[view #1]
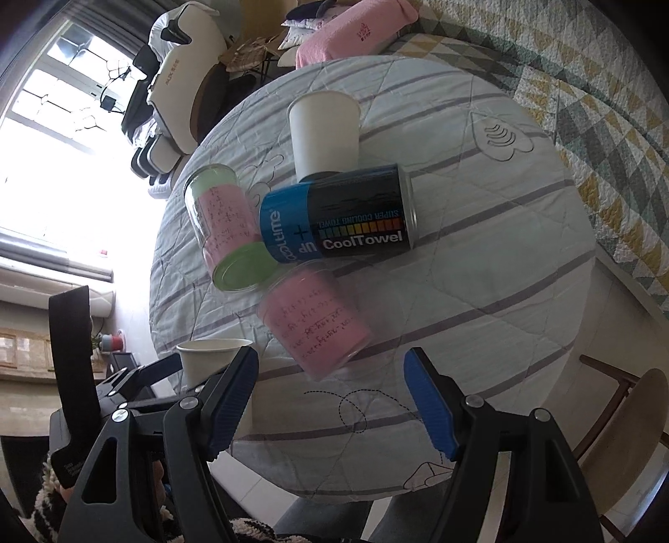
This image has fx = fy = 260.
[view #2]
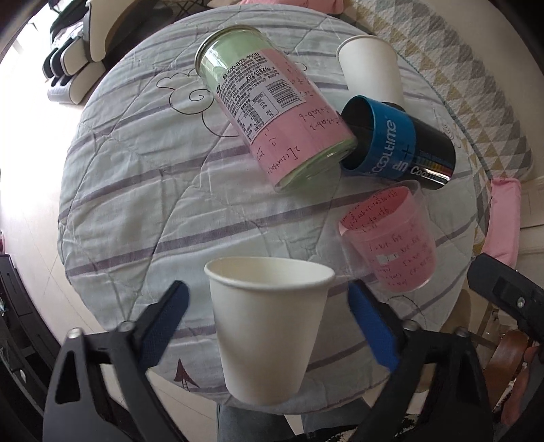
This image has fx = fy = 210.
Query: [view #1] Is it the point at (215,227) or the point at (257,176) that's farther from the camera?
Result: The point at (257,176) sits farther back.
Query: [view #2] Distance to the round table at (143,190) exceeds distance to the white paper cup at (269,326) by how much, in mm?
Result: About 62 mm.
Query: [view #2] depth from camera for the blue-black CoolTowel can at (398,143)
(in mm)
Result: That's 119 mm.
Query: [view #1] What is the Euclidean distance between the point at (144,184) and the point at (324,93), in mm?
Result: My estimate is 2495 mm.
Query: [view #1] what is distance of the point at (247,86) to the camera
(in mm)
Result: I'd say 1438 mm.
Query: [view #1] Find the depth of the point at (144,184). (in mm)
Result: About 1808 mm.
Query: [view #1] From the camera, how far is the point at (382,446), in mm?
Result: Looks like 177 mm.
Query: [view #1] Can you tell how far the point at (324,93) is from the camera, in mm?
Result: 183 mm, roughly.
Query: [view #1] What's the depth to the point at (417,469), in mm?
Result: Roughly 161 mm.
